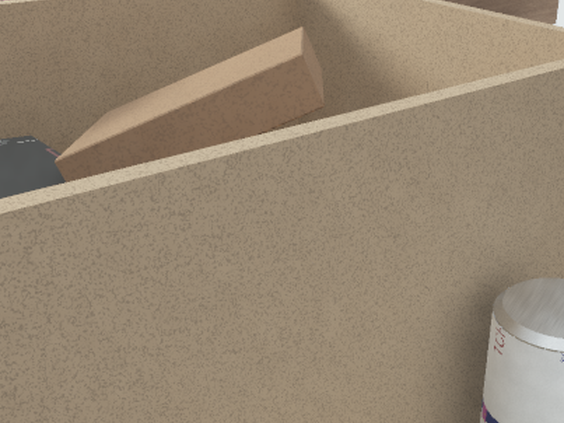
How far is the box located at 205,109 from where the picture was taken, in cm? Round it. Digits only. Answer: 41
Which object lies further away from the lens, the surface at 86,79 or the surface at 518,322? Answer: surface at 86,79
Report the depth value at the surface at 142,93. Answer in cm. Round it. Digits only. Answer: 60
Can you tell how far the surface at 112,342 is from the camera, in cm? Round it. Digits only. Answer: 29
Tell me the distance from the viewpoint to the surface at 48,240. Answer in cm. Round it. Digits only. Answer: 27
Of the two, the surface at 386,16 and the surface at 63,300, which one is farther back? Answer: surface at 386,16
Based on this photo, what's the distance between the surface at 86,79 and the box located at 205,109, in cm? Round it. Digits only. Answer: 19
